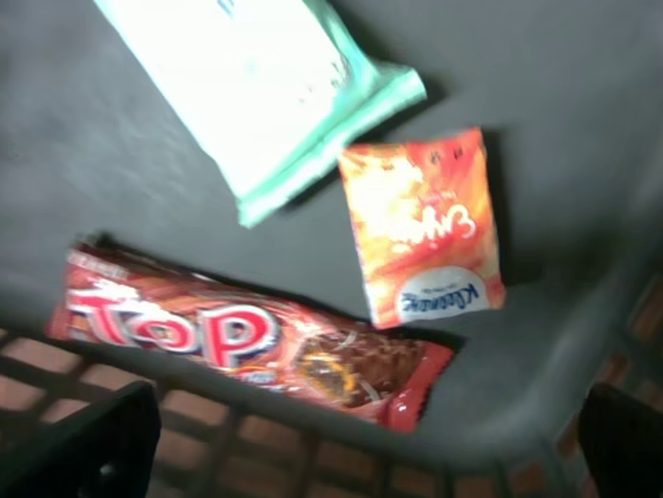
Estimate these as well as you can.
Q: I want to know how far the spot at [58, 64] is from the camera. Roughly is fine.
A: ~8 in.
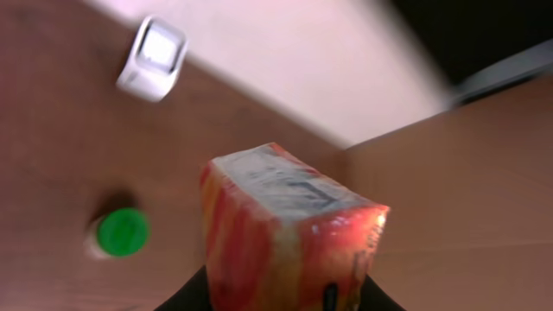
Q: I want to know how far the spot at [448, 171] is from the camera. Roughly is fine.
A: ~32 in.
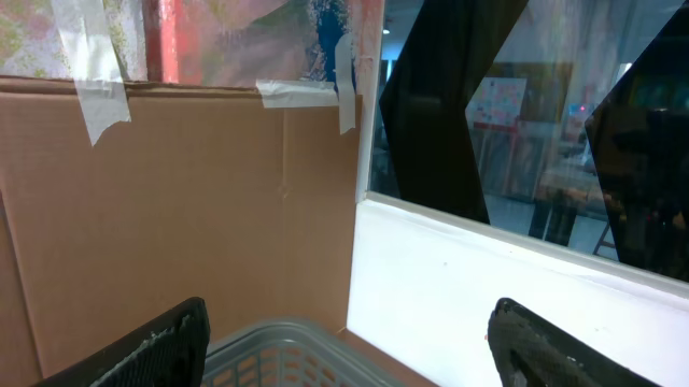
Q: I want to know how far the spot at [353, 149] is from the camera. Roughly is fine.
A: ~31 in.
